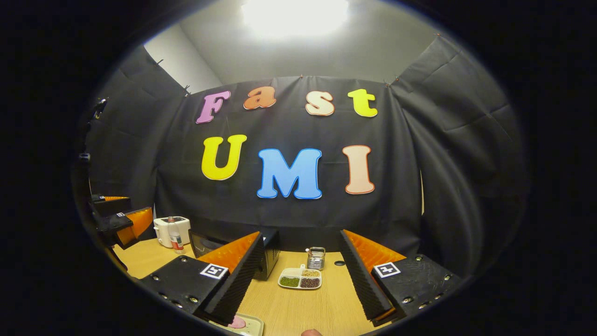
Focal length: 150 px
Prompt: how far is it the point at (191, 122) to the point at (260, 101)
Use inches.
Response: Straight line: 23.6 inches.

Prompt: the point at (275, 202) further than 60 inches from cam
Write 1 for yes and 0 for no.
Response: 0

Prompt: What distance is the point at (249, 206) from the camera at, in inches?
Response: That's 29.5 inches.

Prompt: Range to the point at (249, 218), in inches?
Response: Approximately 29.0 inches.

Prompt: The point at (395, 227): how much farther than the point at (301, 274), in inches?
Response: Approximately 8.5 inches.

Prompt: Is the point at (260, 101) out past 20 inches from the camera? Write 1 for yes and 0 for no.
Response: 1

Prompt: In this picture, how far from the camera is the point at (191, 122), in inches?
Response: Roughly 35.2 inches from the viewpoint.

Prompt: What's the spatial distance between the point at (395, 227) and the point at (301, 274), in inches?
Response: approx 22.8 inches

